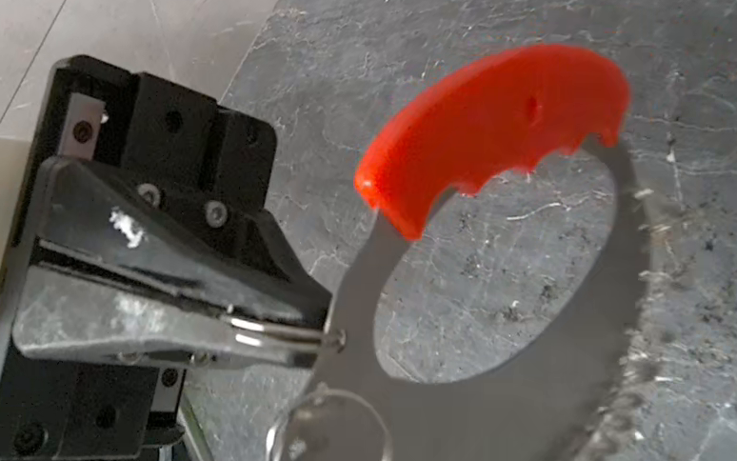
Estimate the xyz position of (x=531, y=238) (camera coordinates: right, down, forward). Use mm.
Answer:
(90, 2, 378)

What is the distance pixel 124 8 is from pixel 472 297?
19.80 inches

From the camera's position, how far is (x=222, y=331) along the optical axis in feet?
0.434

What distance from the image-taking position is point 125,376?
0.573 feet

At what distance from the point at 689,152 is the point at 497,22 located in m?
0.165

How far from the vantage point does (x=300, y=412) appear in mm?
119

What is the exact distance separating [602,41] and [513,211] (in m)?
0.107

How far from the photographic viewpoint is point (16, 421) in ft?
0.512

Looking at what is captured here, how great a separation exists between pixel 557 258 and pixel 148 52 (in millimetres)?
526

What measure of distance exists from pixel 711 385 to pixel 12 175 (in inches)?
11.28

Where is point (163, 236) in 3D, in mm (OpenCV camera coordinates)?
(-46, 1, 139)

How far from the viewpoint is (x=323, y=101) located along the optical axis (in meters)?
0.558

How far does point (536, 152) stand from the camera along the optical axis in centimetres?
14.8

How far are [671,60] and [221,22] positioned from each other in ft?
1.714

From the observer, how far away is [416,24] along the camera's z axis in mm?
506

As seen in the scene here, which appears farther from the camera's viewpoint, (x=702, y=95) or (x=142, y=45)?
(x=142, y=45)

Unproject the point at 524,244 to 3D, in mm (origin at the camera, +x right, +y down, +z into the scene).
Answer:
(86, 5, 380)

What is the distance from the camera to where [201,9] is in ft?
2.317

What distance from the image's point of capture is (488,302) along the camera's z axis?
385mm
